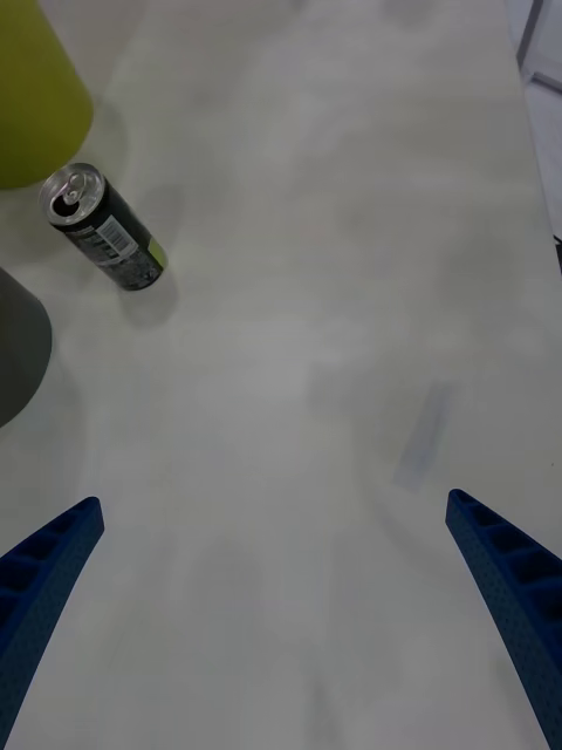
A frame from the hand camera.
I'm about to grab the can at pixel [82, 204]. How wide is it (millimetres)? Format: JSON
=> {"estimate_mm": 49}
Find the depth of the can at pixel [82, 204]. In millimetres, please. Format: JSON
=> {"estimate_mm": 322}
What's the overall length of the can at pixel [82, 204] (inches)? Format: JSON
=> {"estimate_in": 4.4}
